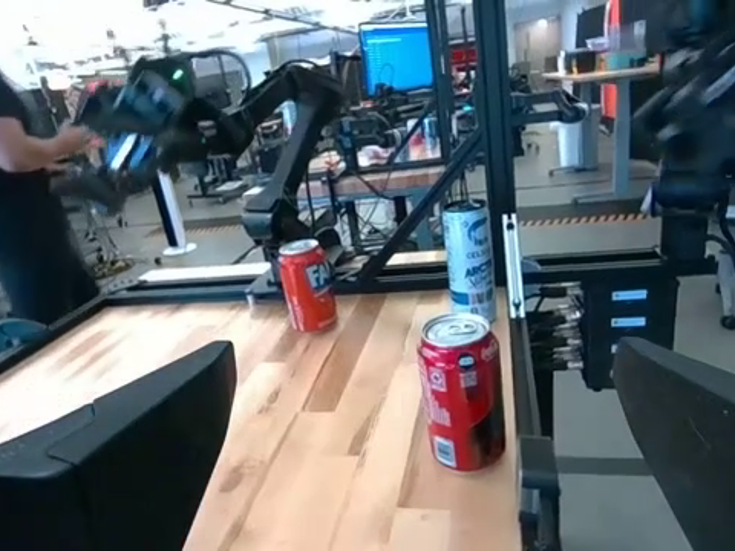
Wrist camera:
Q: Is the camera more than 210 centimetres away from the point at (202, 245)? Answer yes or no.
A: yes
